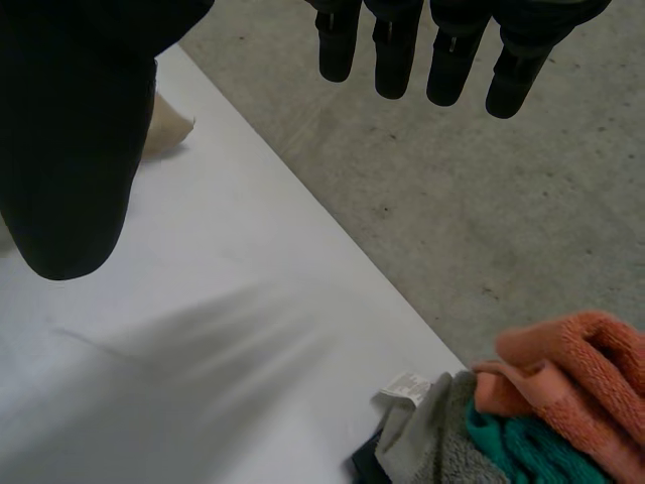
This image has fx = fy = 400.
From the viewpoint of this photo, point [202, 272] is 321 mm away.
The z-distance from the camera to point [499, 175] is 590 mm.
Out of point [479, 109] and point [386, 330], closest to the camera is point [386, 330].
